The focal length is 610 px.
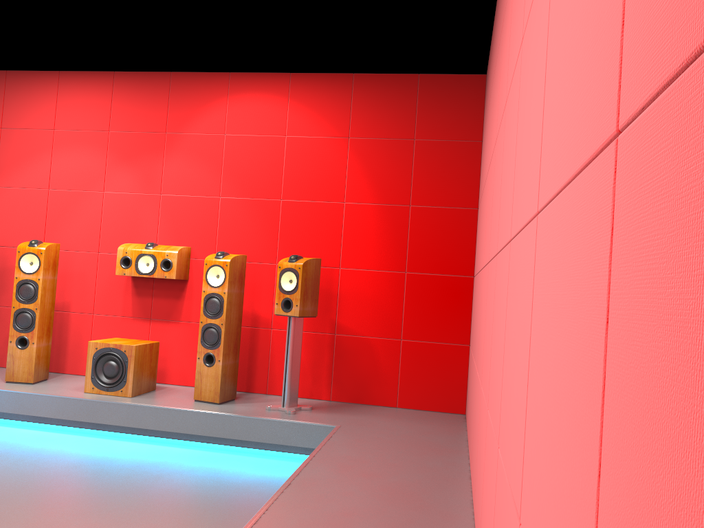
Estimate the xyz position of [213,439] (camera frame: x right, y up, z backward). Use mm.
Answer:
(-932, -1181, -4100)

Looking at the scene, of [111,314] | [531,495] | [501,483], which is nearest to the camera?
[531,495]

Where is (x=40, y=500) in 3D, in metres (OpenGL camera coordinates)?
(-1.48, -1.12, -2.90)

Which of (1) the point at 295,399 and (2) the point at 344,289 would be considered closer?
(1) the point at 295,399

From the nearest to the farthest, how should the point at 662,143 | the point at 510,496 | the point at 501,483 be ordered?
the point at 662,143 → the point at 510,496 → the point at 501,483

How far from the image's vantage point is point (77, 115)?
5051mm

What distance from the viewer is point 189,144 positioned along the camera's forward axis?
4870mm

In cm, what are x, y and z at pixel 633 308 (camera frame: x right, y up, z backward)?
(20, -3, -43)

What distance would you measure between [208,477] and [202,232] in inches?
81.0

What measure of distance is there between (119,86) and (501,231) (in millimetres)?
4167

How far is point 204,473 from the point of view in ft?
11.4

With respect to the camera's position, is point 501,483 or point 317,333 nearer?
point 501,483

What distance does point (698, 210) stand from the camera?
0.32m

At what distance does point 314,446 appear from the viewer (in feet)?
12.4

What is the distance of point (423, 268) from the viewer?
4.51m

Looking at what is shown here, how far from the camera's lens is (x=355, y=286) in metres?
4.59

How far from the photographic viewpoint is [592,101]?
0.62 meters

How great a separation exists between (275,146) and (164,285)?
4.62 ft

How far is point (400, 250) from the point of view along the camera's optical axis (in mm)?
4544

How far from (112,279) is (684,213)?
5052mm

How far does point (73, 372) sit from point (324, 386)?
6.80 ft

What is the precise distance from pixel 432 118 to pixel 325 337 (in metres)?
1.83
